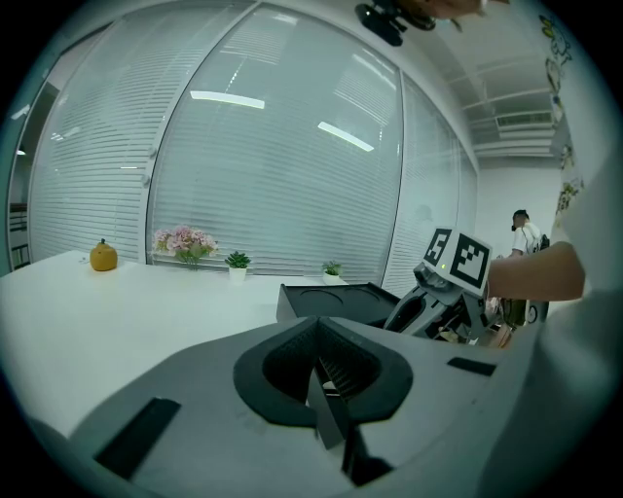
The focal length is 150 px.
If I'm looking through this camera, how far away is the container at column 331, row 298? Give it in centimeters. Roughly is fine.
29 centimeters
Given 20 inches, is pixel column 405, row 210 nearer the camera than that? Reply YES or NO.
NO
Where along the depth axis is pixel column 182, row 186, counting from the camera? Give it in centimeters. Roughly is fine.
35 centimeters
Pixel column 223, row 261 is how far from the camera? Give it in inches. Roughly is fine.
18 inches
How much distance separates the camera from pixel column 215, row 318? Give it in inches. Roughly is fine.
9 inches
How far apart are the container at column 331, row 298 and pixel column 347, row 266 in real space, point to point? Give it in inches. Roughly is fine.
15 inches
